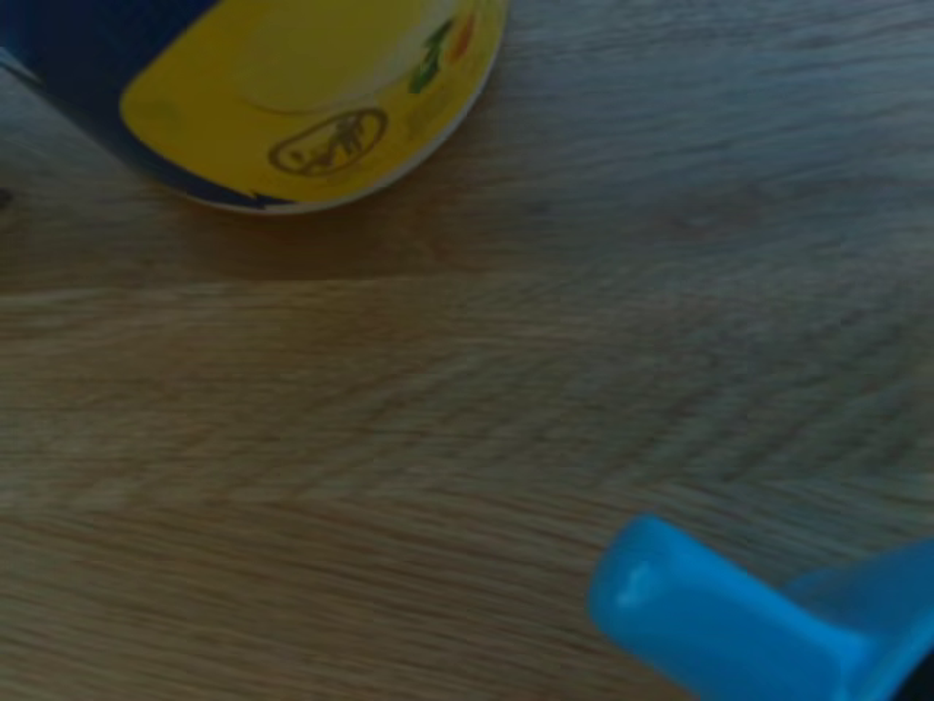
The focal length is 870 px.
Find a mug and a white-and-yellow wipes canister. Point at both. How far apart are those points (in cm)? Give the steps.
Mug: at (731, 628), depth ≈ 10.1 cm
White-and-yellow wipes canister: at (291, 86), depth ≈ 13.7 cm
Difference across the image ≈ 9.3 cm
Depth difference = 13.7 - 10.1 = 3.6 cm
Total distance = √(difference across the image² + depth difference²) = √(9.3² + 3.6²) = 10.0 cm
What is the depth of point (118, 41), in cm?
11.7
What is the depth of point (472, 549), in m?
0.193
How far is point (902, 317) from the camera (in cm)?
19.7
